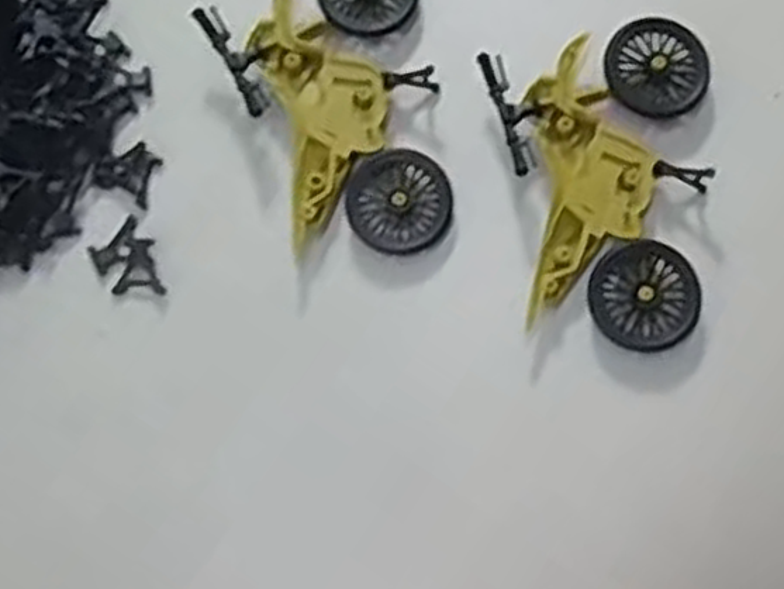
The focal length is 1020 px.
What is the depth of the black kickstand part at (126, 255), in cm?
36.9
